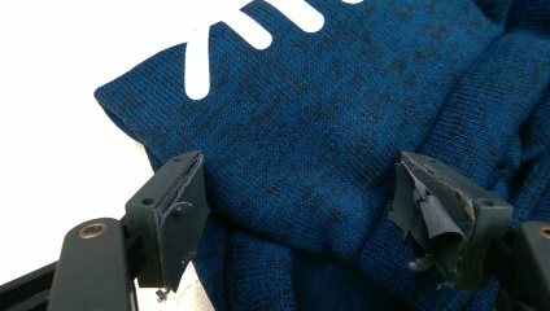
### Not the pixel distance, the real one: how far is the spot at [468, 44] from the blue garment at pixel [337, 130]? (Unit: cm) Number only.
9.1

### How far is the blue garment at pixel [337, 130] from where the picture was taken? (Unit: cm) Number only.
12.7

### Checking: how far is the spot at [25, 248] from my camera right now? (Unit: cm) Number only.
11.9

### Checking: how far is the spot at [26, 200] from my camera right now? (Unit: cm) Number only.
12.9

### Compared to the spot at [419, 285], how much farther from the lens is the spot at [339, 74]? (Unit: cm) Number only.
5.2

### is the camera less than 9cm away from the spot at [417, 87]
No

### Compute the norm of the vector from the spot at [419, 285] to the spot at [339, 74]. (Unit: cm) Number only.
9.7

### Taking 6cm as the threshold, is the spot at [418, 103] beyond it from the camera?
Yes

